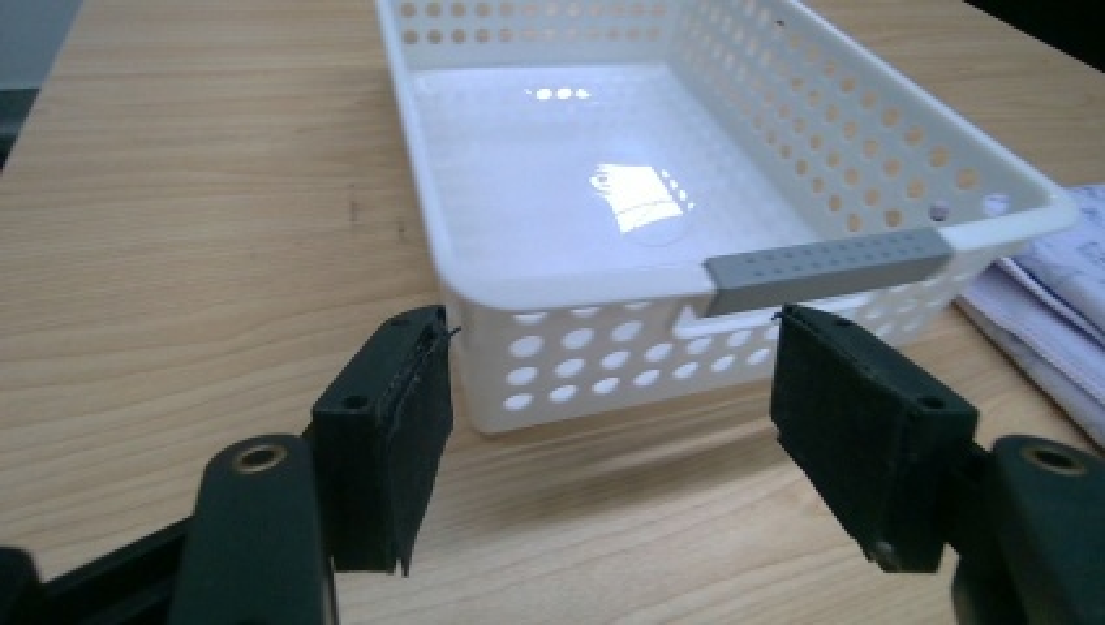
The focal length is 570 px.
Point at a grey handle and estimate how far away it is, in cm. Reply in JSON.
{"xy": [806, 272], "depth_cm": 14.7}
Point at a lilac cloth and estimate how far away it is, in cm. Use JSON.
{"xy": [1033, 300], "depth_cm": 24.5}
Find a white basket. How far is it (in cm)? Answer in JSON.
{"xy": [650, 139], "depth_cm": 33.6}
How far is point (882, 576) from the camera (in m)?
0.178
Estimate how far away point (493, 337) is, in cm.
14.4
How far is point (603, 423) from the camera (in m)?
0.206
